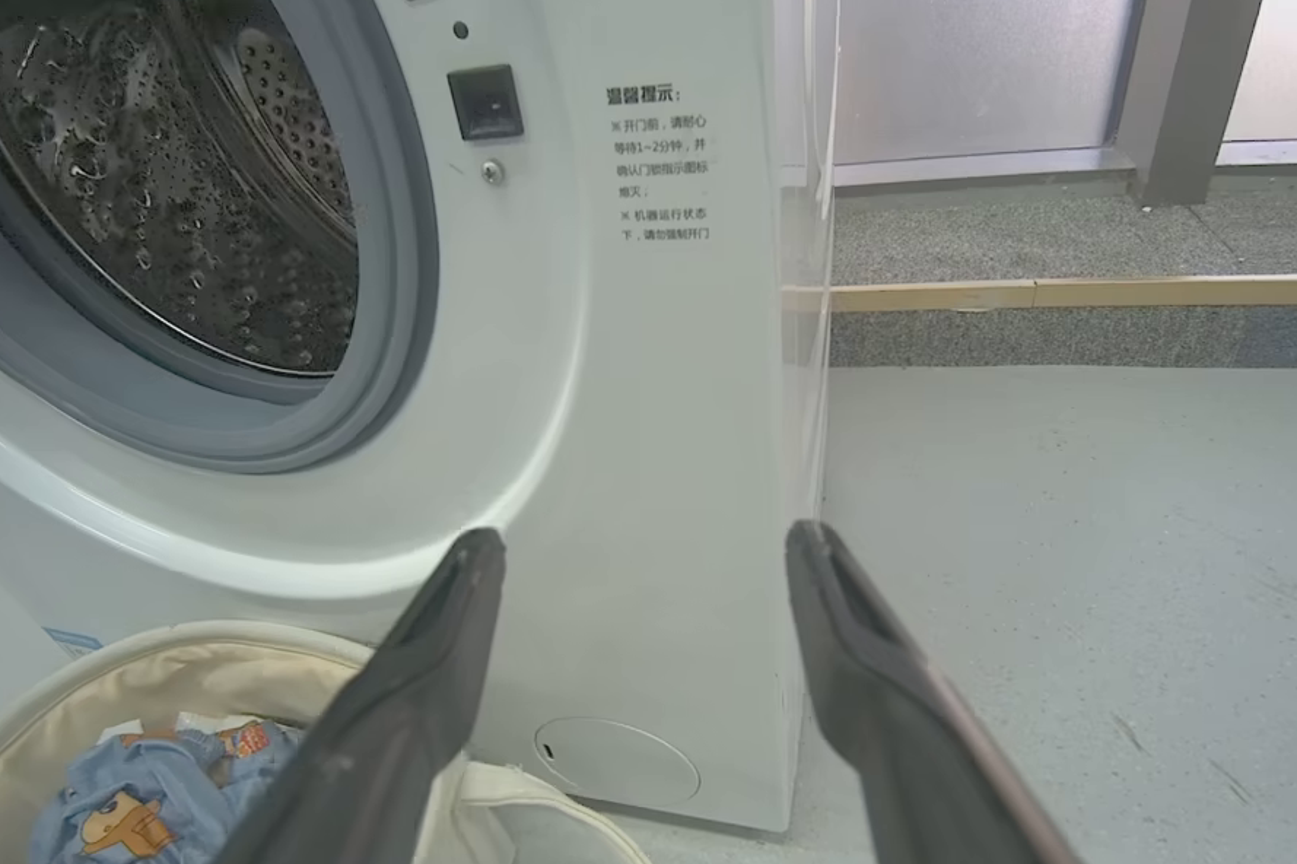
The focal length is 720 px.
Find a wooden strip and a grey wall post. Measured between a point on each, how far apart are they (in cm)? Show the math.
Wooden strip: pixel (1173, 295), depth ~ 83.8 cm
Grey wall post: pixel (1188, 54), depth ~ 88.8 cm
Difference across the image ~ 33.1 cm
Depth difference = 88.8 - 83.8 = 5.0 cm
Straight-line distance = sqrt(difference across the image**2 + depth difference**2) = sqrt(33.1**2 + 5.0**2) = 33.5 cm
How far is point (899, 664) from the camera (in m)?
0.078
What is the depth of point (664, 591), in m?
0.342
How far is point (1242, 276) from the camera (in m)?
0.812
